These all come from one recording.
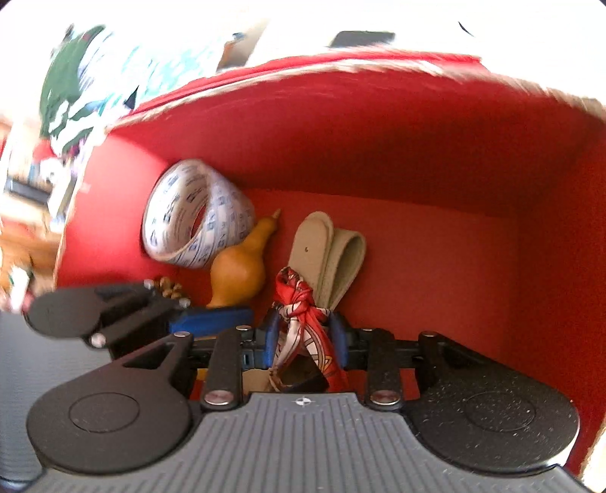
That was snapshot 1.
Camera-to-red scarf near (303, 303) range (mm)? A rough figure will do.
126 mm
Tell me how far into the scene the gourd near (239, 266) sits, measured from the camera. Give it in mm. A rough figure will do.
175 mm
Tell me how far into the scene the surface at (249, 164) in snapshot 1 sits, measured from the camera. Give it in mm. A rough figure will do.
179 mm
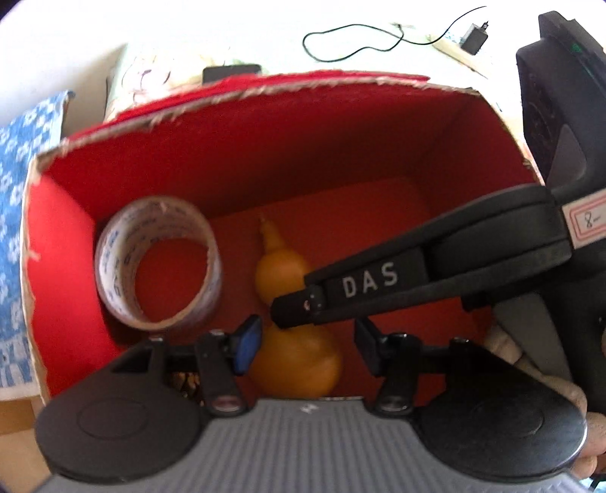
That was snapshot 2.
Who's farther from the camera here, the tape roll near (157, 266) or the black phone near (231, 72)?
The black phone
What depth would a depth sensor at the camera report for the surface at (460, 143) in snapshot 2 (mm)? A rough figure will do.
194 mm
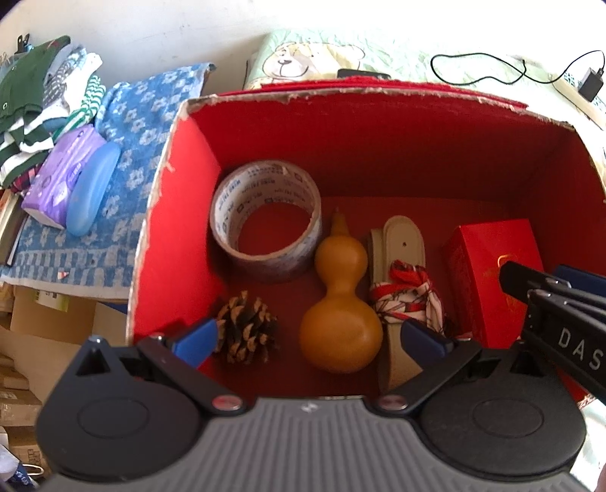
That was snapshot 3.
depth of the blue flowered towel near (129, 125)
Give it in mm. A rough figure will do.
377 mm
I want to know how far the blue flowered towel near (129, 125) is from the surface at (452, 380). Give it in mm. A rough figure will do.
537 mm
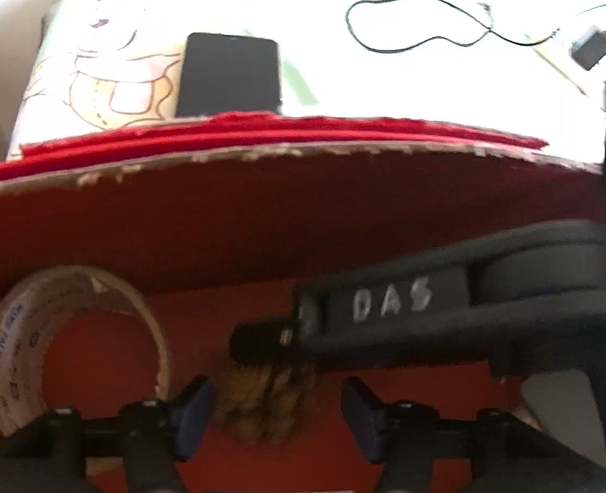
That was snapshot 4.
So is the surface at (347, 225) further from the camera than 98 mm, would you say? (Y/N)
Y
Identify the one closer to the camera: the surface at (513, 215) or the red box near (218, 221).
The red box near (218, 221)
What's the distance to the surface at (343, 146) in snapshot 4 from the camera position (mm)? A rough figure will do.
116 mm
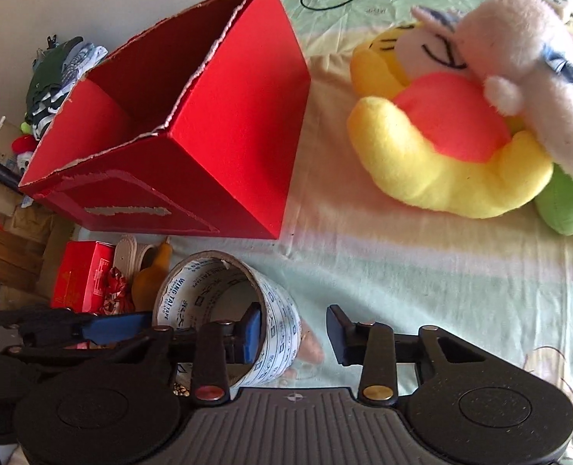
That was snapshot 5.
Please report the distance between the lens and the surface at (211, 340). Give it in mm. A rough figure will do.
80 mm
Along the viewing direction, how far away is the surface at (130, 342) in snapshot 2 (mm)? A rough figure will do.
163 mm
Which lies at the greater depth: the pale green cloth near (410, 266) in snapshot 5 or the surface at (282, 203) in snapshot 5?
The surface at (282, 203) in snapshot 5
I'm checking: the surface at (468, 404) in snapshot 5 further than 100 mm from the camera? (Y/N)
N
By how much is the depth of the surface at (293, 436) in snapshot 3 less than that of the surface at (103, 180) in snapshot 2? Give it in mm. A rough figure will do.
75 mm
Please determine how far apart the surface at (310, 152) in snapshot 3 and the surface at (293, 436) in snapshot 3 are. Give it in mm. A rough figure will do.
193 mm
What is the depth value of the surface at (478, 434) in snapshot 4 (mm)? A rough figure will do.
82 mm
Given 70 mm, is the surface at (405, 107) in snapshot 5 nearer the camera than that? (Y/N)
N
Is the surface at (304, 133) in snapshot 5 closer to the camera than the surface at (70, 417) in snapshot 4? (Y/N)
N
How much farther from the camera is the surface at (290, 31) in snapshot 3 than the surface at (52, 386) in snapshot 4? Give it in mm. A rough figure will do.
241 mm
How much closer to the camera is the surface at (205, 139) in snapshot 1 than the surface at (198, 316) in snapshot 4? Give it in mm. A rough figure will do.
53 mm
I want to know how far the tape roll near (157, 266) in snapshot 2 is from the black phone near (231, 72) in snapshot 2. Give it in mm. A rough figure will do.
232 mm
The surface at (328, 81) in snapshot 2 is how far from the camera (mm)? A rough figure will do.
129 mm
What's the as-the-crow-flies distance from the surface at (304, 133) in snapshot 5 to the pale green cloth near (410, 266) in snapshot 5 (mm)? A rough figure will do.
150 mm
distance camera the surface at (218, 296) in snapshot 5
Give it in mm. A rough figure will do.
212 mm
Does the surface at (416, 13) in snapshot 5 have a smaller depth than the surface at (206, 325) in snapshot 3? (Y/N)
N
